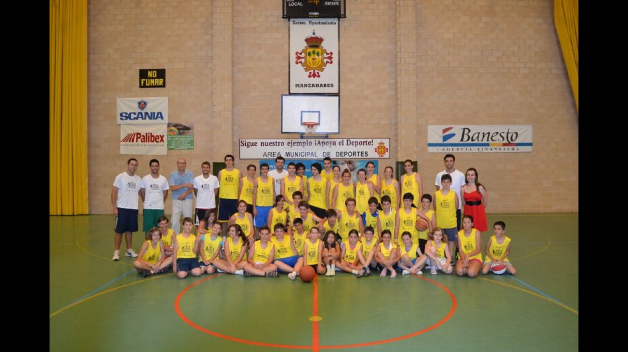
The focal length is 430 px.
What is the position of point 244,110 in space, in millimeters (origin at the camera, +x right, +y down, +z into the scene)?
(-2129, -2017, 13336)

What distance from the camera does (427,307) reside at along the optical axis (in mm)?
5188

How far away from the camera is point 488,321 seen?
15.6 ft

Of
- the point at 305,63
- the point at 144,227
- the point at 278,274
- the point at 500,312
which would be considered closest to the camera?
the point at 500,312

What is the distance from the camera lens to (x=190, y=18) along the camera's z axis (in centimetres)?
1339

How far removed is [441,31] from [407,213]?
8.33 metres

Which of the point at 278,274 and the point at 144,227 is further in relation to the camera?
the point at 144,227

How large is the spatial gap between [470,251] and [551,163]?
858 centimetres

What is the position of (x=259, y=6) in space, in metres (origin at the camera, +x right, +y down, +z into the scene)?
(-1.66, -5.20, 13.27)

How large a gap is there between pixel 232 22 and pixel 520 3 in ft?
29.4

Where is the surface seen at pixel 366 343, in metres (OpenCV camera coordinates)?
(0.50, 1.62, 4.18)

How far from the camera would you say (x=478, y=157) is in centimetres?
1348

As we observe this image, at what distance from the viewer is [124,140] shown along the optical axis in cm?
1356

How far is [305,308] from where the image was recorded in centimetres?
515

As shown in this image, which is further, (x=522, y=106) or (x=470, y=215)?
(x=522, y=106)

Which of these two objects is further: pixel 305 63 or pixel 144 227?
pixel 305 63

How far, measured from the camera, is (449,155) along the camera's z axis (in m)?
7.55

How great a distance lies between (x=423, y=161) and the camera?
1344 cm

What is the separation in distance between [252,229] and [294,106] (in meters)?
6.42

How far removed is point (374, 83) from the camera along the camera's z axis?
1330cm

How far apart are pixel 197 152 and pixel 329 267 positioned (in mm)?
8056

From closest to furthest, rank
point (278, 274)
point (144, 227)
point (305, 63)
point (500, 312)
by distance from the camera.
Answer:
1. point (500, 312)
2. point (278, 274)
3. point (144, 227)
4. point (305, 63)

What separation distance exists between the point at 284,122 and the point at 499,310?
30.4ft
